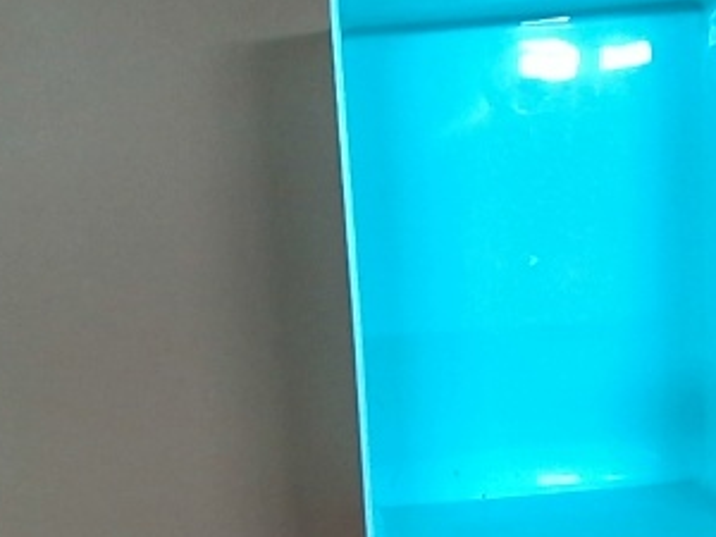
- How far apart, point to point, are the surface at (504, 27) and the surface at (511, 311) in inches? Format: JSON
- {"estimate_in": 6.8}
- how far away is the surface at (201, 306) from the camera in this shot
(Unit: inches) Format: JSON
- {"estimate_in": 22.6}
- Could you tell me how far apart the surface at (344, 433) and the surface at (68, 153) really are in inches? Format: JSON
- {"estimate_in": 9.6}
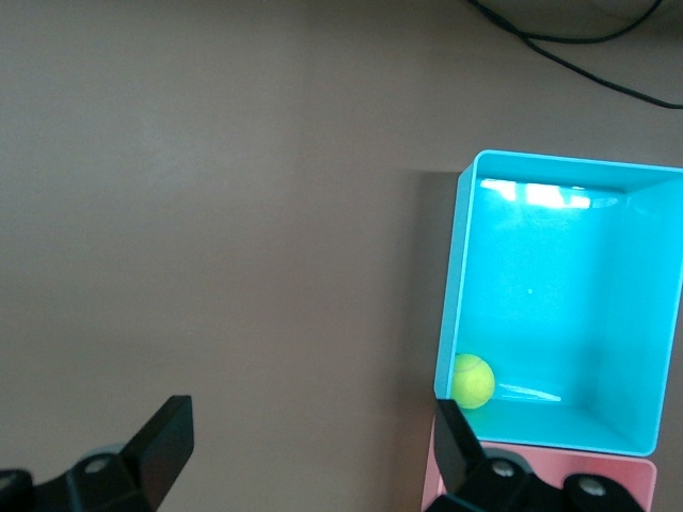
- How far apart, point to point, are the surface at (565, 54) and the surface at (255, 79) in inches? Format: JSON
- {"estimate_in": 15.8}
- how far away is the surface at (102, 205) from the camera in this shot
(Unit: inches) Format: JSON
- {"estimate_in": 21.7}
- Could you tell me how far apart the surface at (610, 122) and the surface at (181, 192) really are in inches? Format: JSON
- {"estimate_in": 22.5}
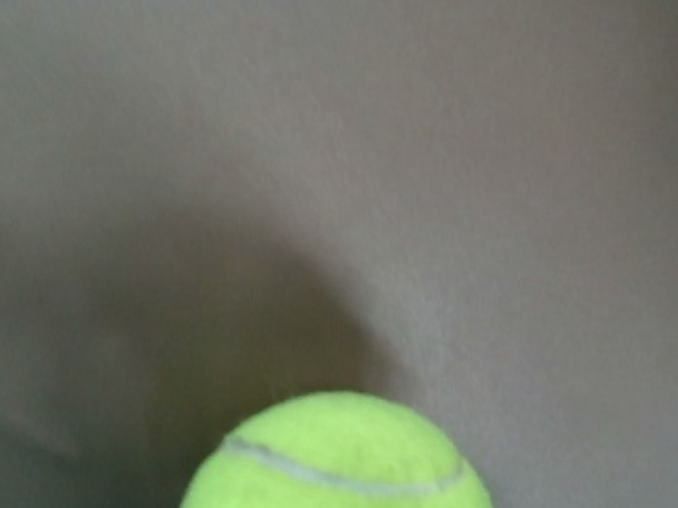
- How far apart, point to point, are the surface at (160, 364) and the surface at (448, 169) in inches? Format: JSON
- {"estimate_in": 3.1}
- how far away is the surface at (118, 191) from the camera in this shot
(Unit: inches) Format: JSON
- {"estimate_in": 5.8}
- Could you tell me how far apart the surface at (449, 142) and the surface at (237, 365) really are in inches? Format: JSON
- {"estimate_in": 2.9}
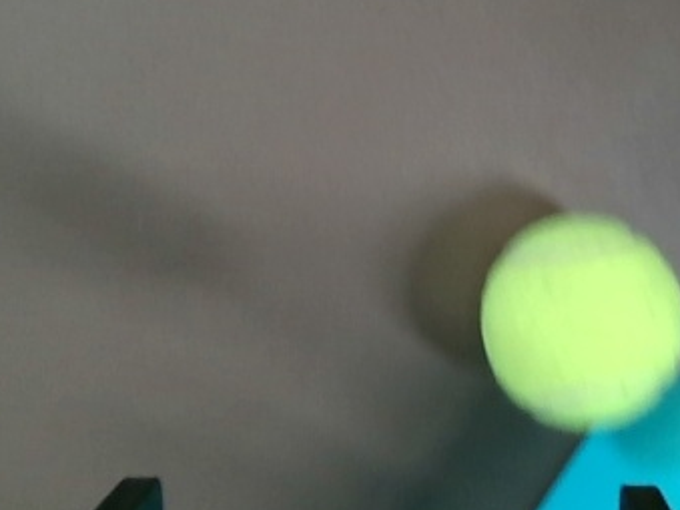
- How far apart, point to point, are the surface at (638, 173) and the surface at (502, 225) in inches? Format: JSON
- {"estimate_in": 2.2}
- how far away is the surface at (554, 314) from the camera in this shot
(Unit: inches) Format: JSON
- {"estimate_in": 9.2}
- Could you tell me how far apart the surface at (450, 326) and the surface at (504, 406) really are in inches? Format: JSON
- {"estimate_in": 1.7}
